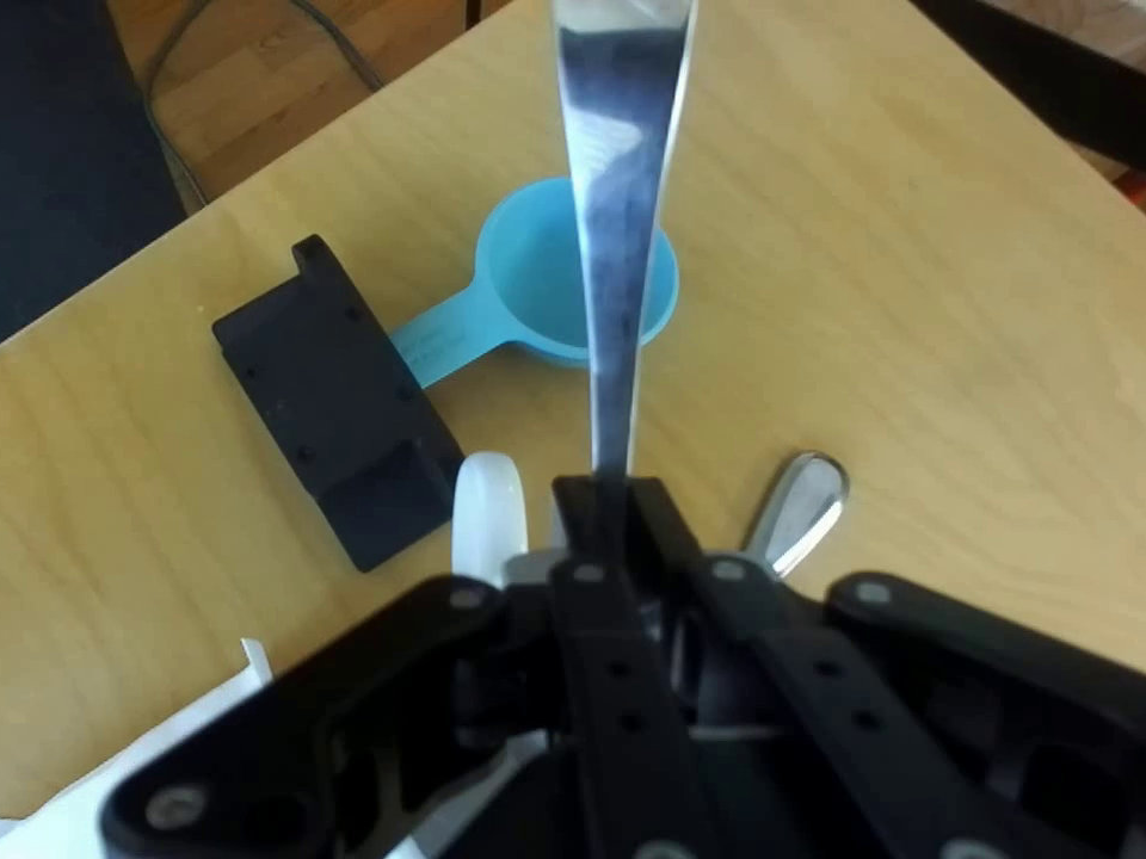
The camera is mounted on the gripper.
Prompt: How wide is the black block at [331, 407], for grasping purposes? Give it in m. Format: JSON
Response: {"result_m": 0.045}

Prompt: What does the black block at [331, 407] measure lengthwise? Give it in m. Format: JSON
Response: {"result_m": 0.099}

Prompt: Please tell me the depth of the spoon at [617, 227] as seen from the camera. Give it in m. Format: JSON
Response: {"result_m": 0.159}

